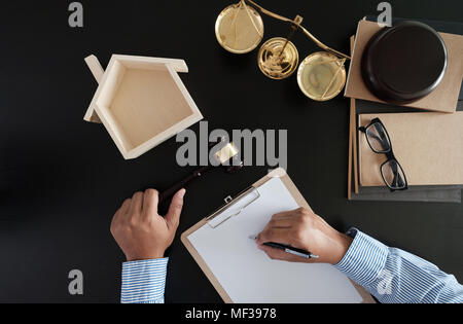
Q1. how far is it the clipboard at pixel 239,207 to the spot at 56,9
Tell me briefly.
A1. Roughly 521 mm in a straight line.

Q2. How far does the camera sit from the eyeglasses at pixel 386,149? Tell me briefly.
A2. Somewhere near 574 mm.

Q3. Depth estimate for the blue striped cuff at pixel 363,259, please. Tell me briefly.
A3. Looks like 567 mm.

Q4. How much distance separates the camera from the metal clip on clipboard at pixel 234,207? Answer in a sentence.
A4. It's 605 mm away.

Q5. What's the distance from my viewpoint to the spot at 460,50? Answer in a sentence.
A5. I'd estimate 565 mm.

Q6. In this image, is the black pen over 300 mm away from the camera? (yes/no)
A6. Yes.

